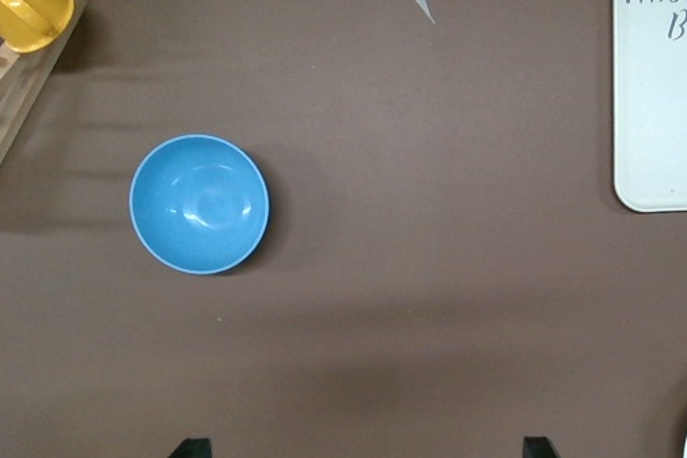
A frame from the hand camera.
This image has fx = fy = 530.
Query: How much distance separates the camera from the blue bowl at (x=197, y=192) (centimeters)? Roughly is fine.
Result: 54
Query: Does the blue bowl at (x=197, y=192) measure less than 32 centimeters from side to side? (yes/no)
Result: yes
